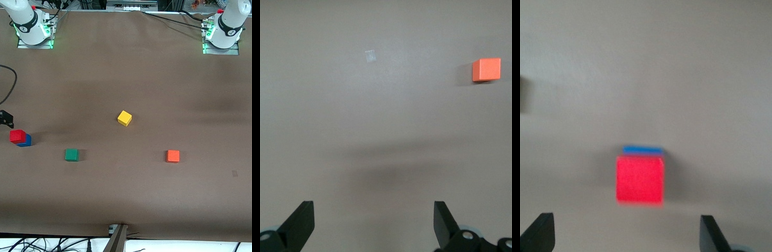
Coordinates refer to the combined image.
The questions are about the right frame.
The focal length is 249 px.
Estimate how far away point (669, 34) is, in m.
0.350
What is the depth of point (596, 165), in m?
0.365
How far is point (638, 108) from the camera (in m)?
0.357
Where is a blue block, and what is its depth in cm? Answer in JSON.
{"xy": [643, 149], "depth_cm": 33.7}
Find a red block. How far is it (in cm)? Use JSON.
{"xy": [640, 179], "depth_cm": 26.6}
